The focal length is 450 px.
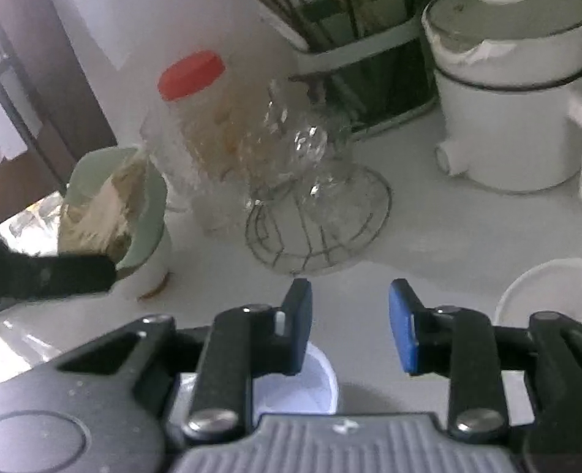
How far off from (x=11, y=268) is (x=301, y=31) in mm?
443

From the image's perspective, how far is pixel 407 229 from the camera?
0.453 metres

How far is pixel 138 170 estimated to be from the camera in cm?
42.7

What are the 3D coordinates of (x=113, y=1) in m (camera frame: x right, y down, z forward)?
(-0.247, -0.300, 0.507)

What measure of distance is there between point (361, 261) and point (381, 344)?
0.328ft

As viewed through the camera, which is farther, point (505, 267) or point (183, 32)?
point (183, 32)

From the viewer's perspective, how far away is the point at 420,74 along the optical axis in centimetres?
54.7

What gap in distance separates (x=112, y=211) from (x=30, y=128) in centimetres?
16.9

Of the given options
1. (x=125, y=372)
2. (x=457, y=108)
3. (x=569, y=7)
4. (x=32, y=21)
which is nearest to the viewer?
(x=125, y=372)

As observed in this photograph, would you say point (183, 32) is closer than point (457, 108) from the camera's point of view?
No

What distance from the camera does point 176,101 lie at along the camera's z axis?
1.722ft

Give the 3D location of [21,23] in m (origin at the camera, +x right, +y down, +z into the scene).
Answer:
(-0.361, -0.257, 0.460)

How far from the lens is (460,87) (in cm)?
37.4

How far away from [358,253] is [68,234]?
32.7cm

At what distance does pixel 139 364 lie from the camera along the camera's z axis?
0.075 meters

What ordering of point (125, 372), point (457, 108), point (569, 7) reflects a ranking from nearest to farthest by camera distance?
point (125, 372) → point (569, 7) → point (457, 108)

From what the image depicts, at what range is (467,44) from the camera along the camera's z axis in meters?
0.333

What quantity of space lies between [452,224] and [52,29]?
54.5cm

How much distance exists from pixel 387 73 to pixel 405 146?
96 millimetres

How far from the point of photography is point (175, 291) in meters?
0.505

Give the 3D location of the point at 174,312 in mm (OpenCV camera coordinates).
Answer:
(-130, 85, 484)

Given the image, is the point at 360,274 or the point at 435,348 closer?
the point at 435,348

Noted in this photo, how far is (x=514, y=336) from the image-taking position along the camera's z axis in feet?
0.277
